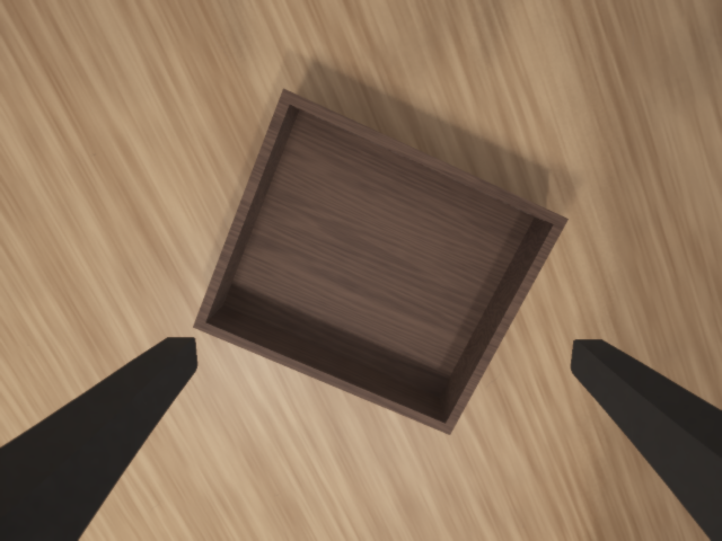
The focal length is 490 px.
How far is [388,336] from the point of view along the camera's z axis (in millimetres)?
280

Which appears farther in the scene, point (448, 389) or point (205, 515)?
point (205, 515)

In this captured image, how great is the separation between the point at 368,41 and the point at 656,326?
223 mm

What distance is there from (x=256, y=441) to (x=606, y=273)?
0.752 feet

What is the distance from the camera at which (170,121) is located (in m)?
0.260

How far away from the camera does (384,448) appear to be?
0.300 metres

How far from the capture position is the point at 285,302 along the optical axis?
278 mm

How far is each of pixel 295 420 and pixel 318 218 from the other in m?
0.126

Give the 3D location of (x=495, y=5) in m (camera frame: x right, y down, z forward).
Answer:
(0.067, -0.132, 0.241)

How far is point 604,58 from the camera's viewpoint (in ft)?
0.805

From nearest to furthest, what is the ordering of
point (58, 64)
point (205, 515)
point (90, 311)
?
point (58, 64) → point (90, 311) → point (205, 515)

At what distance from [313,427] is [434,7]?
0.244 metres

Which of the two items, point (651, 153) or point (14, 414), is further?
point (14, 414)

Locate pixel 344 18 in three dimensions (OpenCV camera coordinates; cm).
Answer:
(-0.8, -12.7, 24.5)

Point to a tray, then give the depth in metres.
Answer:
[373,265], 0.271 metres

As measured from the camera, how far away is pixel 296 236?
10.57 inches

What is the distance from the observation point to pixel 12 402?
302 mm

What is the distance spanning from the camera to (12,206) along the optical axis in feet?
0.896
